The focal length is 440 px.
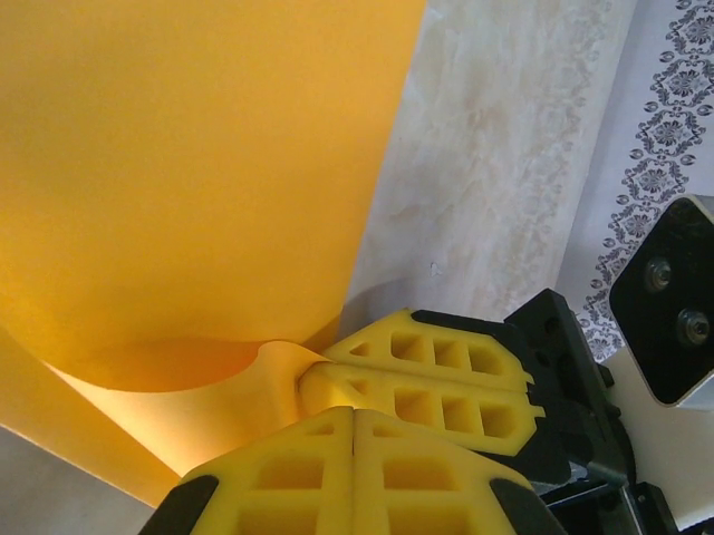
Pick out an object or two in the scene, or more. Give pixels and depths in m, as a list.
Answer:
- sheet (191, 167): 0.083 m

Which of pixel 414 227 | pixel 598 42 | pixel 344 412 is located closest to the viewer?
pixel 344 412

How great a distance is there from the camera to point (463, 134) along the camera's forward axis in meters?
0.187

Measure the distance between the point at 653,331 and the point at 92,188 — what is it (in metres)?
0.136

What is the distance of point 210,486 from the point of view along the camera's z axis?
0.061 m

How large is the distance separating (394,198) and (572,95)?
0.925 feet

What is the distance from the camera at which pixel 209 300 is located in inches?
3.72

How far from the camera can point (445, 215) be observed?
19.4cm

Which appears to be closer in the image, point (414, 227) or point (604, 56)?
point (414, 227)

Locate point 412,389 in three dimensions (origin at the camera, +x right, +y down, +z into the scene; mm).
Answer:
(17, 32, 119)

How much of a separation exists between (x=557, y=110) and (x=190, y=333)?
321 mm

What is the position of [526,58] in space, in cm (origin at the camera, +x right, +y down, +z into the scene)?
(9.3, -11.2, 22.8)

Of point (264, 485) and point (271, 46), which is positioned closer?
point (264, 485)

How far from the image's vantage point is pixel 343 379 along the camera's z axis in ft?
0.381

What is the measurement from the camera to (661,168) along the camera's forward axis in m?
0.548

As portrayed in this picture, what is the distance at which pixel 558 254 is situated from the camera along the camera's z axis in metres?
0.523

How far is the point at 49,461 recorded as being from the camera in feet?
0.248

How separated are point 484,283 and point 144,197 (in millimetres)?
238
